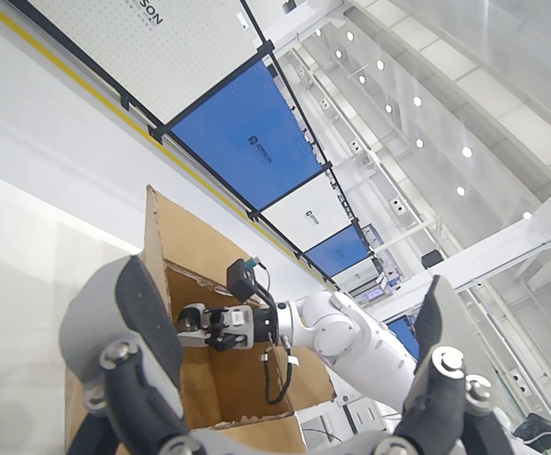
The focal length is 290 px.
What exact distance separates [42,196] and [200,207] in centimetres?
135.3

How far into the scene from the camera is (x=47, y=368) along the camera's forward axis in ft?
1.163

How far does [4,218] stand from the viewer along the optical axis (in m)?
0.424

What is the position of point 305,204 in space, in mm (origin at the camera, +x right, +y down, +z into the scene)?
(378, -284, 3734)

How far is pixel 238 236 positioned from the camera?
297.6cm

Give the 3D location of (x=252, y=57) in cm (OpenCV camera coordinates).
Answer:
(-17.0, -125.6, 229.8)

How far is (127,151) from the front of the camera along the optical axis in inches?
78.68

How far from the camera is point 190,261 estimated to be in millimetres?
480

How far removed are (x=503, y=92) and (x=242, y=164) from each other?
4817mm

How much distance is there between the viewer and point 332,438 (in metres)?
2.177

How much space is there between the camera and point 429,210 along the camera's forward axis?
6.627 m

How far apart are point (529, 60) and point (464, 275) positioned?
3.470 meters

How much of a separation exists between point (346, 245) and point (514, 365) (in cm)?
481.7

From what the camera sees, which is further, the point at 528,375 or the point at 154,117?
the point at 528,375

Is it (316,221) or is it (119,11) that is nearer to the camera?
(119,11)

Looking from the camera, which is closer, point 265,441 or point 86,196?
point 265,441

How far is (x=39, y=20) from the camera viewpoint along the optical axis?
1.770 metres

